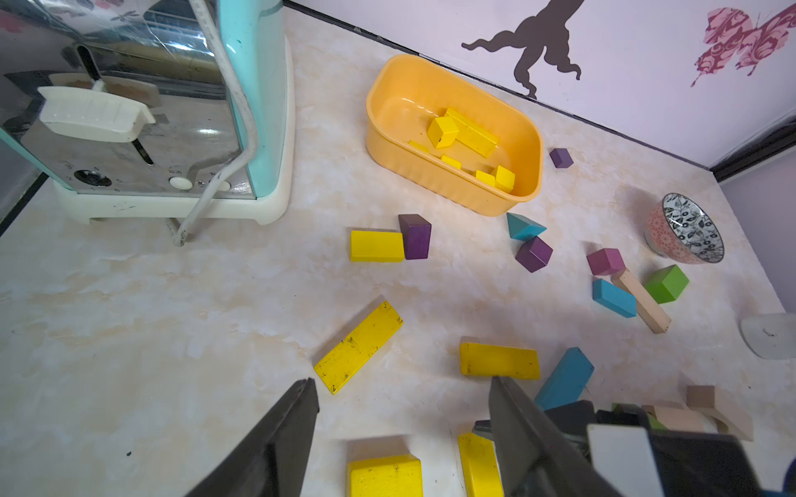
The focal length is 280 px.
Input: If the yellow cube at (388, 477) were exchanged with the purple block at (535, 252), would the yellow cube at (388, 477) have to travel rightward in the camera's view?
Output: yes
Input: Which way would a fan aimed from the purple block at (535, 252) at the yellow cube at (388, 477) push the air, right or left as seen by the camera?
Output: left
Input: Seen from the wrist camera, if the arm fetches the short yellow bar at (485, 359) and brings it back to the gripper's starting point, is the trip out a move to the left?
Output: no
Input: If someone denied that the yellow cube at (388, 477) is nearer the camera than the purple block at (535, 252), would they be right or wrong?
Output: wrong
